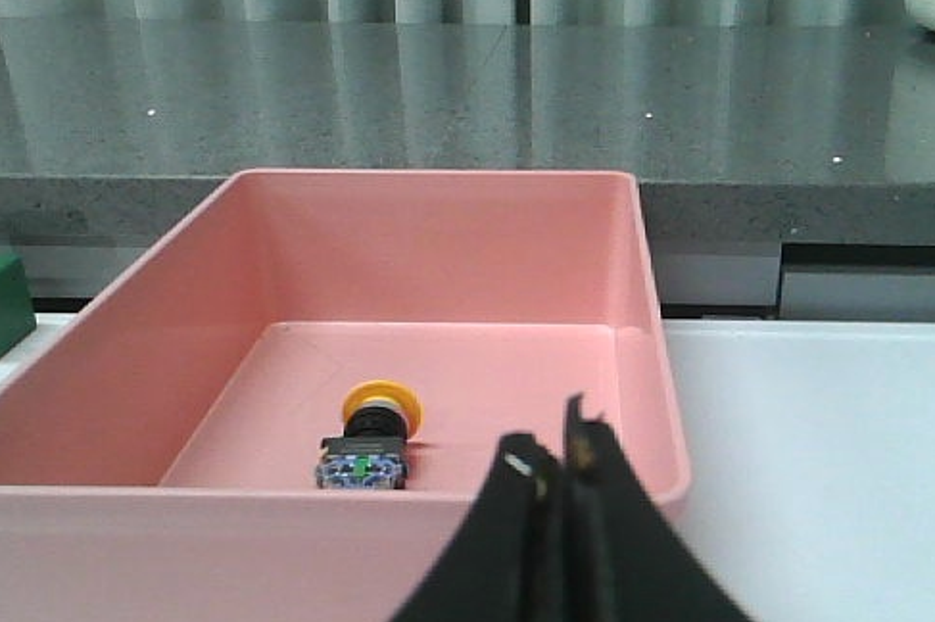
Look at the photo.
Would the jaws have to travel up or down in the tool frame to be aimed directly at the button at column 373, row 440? down
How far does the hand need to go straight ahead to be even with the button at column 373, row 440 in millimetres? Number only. 264
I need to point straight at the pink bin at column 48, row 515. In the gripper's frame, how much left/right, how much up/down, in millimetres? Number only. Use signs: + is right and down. [-150, 104]
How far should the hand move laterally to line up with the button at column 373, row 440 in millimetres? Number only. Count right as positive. -80
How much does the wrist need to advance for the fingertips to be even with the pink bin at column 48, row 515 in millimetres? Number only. 138
